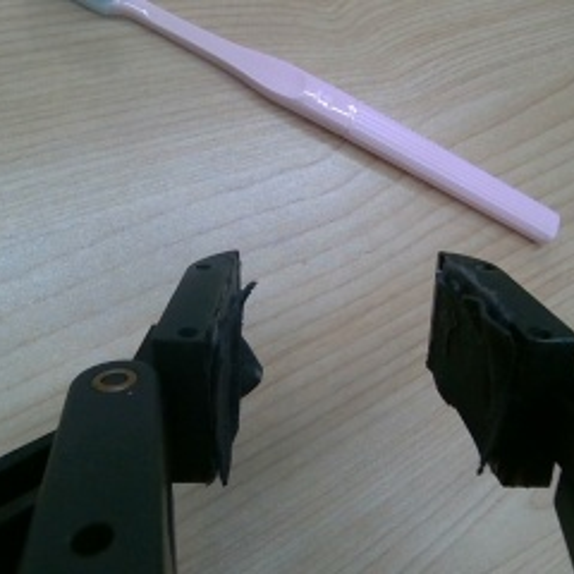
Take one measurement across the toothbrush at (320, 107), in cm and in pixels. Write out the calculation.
Real span ≈ 1.2 cm
Edges: (314, 121), (331, 87)
Apparent span = √((331 − 314)² + (121 − 87)²) = 38 px
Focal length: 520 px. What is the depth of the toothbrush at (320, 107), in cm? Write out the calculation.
Distance from the camera = focal length × real span / apparent span = 520 × 1.2 / 38 = 16.4 cm
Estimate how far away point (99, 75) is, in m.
0.140
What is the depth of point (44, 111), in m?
0.133
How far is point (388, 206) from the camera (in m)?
0.164
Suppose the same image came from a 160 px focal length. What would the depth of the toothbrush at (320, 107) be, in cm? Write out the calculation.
Distance from the camera = focal length × real span / apparent span = 160 × 1.2 / 38 = 5.1 cm
